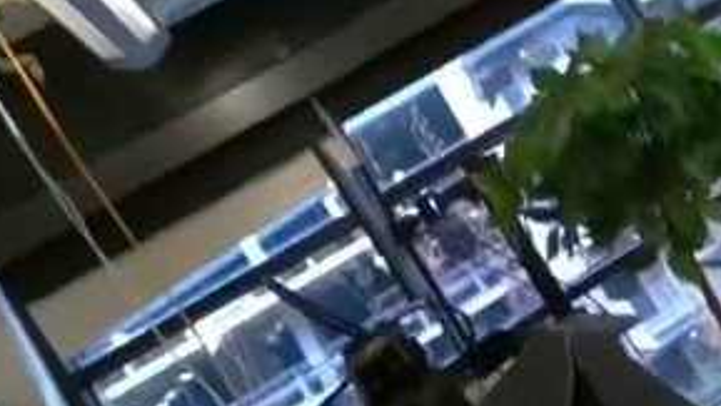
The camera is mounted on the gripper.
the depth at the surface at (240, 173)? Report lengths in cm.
370.5 centimetres
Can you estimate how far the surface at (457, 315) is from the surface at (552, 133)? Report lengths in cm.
302.7 centimetres
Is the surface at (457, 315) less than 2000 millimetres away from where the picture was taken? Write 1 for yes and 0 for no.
0
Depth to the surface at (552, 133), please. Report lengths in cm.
61.0 centimetres
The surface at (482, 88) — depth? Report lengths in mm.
3719 millimetres
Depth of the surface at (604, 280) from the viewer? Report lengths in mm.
3494 millimetres
